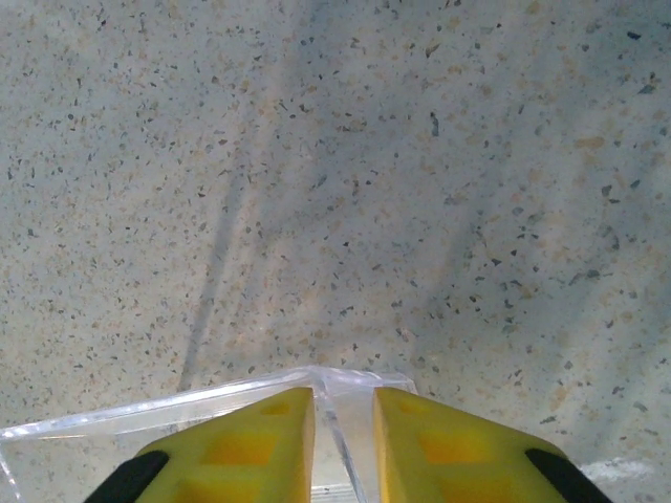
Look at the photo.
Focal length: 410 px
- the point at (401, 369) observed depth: 0.139 metres
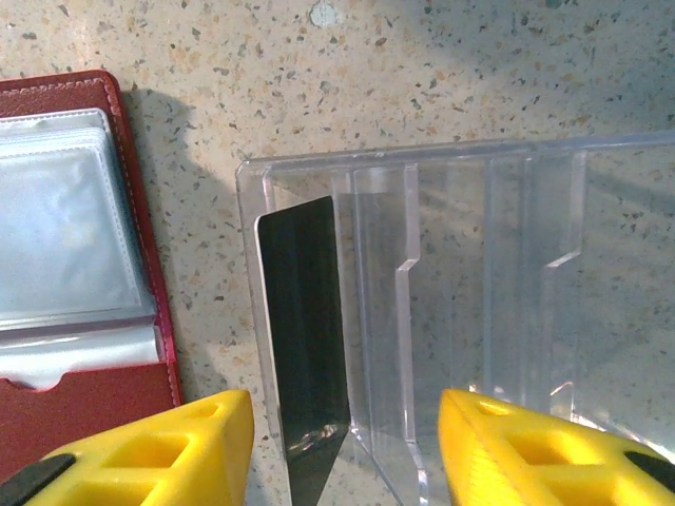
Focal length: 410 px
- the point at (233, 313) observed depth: 0.151 metres
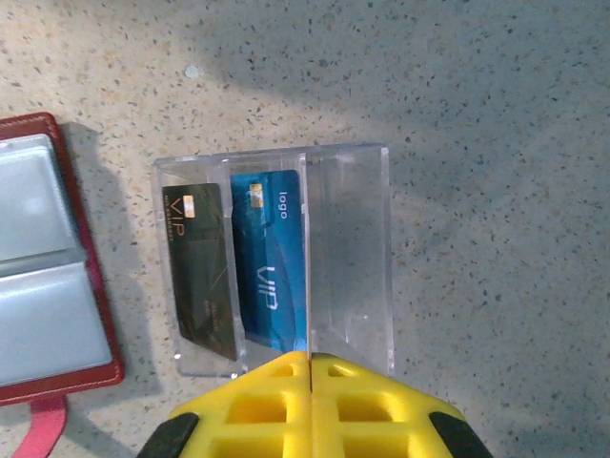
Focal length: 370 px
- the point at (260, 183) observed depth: 0.159 metres
